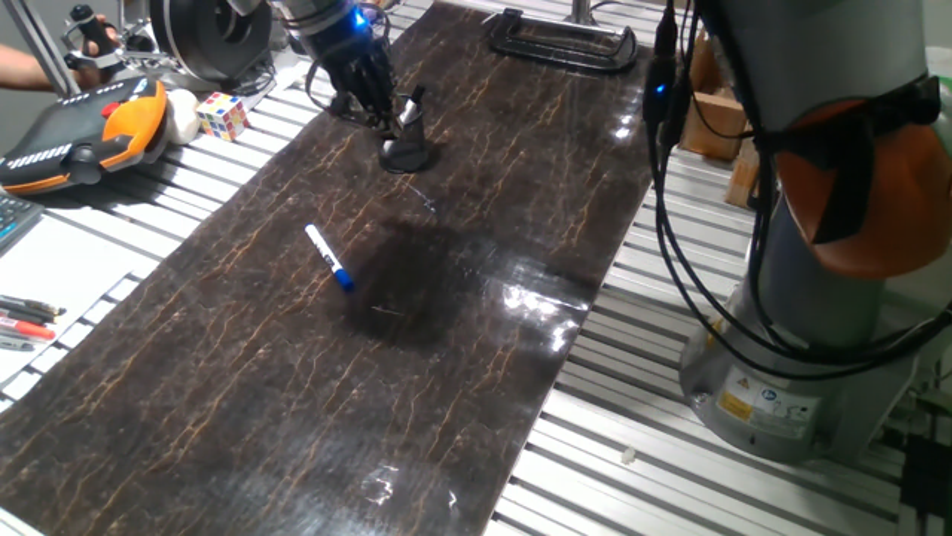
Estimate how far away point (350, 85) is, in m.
0.75
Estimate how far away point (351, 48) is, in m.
0.72
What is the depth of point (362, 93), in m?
0.77
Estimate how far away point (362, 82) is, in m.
0.76
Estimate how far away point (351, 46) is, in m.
0.72
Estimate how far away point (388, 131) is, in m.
0.83
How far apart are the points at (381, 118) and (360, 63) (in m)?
0.07
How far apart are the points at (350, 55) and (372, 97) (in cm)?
6.5
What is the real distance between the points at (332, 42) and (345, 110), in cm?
7.2
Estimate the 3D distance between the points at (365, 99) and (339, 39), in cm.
9.0
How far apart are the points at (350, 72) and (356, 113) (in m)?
0.04
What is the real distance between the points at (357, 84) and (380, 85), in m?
0.04
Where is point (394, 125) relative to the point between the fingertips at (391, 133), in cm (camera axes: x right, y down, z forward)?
0.4, -0.8, -0.5
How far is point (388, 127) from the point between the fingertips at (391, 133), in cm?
2.5
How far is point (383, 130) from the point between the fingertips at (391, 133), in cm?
2.9
